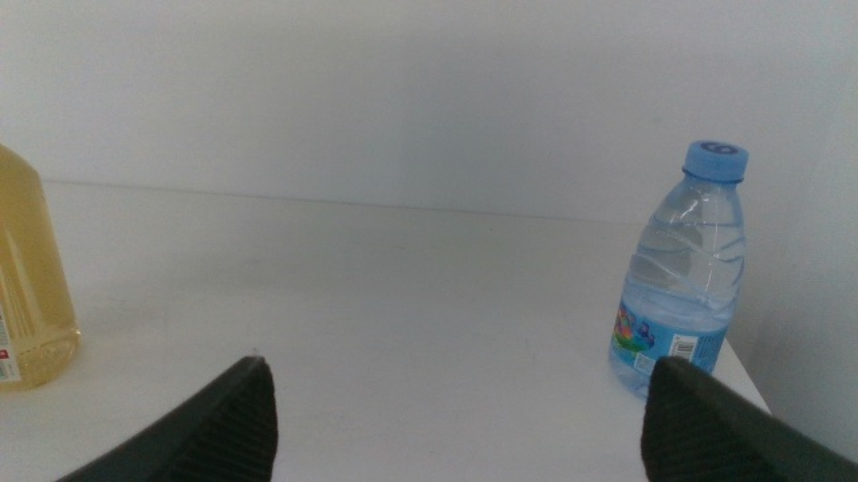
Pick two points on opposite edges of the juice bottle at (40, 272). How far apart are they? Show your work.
True size ≈ 12.7 cm
Edge pixels: (40, 181), (40, 386)
Size in pixels = 386 - 181 = 205 px
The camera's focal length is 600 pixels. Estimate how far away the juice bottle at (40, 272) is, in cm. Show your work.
Depth = focal length · true size / size in pixels = 600 · 12.7 / 205 = 37.2 cm
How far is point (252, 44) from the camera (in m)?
0.576
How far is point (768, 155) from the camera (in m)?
0.603
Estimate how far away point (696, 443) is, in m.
0.097
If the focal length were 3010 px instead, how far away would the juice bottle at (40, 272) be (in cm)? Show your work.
Depth = focal length · true size / size in pixels = 3010 · 12.7 / 205 = 186.5 cm
